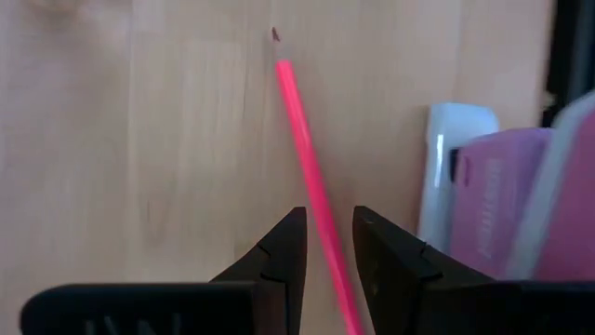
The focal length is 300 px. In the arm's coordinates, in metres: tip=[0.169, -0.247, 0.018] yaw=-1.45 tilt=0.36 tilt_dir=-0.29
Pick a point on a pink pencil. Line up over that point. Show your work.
Pink pencil: at (319, 201)
Where the gripper would land: (315, 213)
Offset right in the picture ≈ 0.002 m
Offset up in the picture ≈ 0.006 m
Picture right, in the arm's axes = (cos(yaw), sin(yaw)) = (cos(-1.45), sin(-1.45)) = (0.121, -0.993)
Picture up, in the arm's axes = (-sin(yaw), cos(yaw)) = (0.993, 0.121)
Move = offset right × picture right + offset up × picture up = 0.002 × (0.121, -0.993) + 0.006 × (0.993, 0.121) = (0.006, -0.001) m
Goal = tip + move = (0.169, -0.247) + (0.006, -0.001) = (0.175, -0.248) m
Length of the move = √(0.006² + (-0.001)²) = 0.006 m
Lined up before moving (within 0.02 m)? 0.006 < 0.02, so yes
